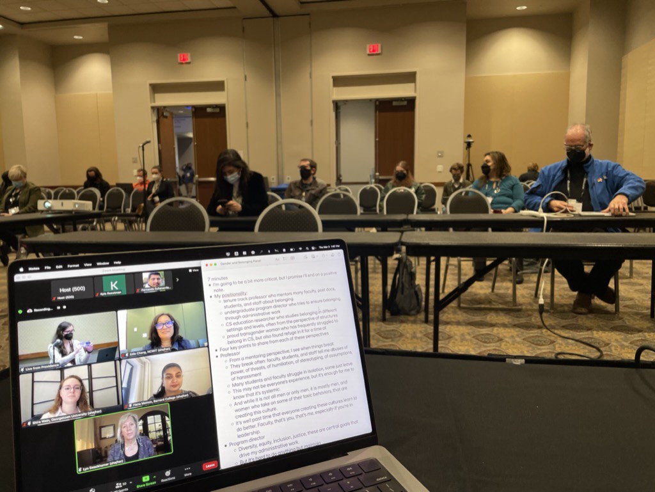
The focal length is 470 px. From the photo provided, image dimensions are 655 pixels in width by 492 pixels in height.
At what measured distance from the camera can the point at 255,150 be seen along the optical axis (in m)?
8.70

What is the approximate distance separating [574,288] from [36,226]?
5476 mm

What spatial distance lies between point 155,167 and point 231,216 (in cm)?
370

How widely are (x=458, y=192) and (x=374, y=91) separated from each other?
4953mm

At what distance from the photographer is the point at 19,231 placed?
5.29 meters

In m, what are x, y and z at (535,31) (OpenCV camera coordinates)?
(3.81, -3.95, 8.57)

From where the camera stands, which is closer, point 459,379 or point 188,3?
point 459,379

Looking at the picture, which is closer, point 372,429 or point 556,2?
point 372,429

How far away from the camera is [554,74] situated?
8602 mm

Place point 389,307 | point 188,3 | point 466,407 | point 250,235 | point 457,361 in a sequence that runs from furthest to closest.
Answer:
point 188,3 → point 389,307 → point 250,235 → point 457,361 → point 466,407

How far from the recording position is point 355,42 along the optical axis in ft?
27.1

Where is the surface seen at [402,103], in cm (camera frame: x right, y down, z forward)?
(135, -258, 848)

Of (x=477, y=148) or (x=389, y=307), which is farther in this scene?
(x=477, y=148)

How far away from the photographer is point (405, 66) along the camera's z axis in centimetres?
819

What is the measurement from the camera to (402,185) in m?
6.02

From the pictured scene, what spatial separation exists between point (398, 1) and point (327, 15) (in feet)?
4.10

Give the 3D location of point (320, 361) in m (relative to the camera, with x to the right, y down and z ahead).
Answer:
(-0.01, 0.15, 0.59)

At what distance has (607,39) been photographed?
7570 mm

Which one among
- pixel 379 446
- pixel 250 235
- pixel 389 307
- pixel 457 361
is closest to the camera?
pixel 379 446

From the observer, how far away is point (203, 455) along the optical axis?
516mm

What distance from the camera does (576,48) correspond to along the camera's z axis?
8.24m

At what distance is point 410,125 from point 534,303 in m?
5.58

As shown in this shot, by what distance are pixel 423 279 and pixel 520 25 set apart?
6.51 meters
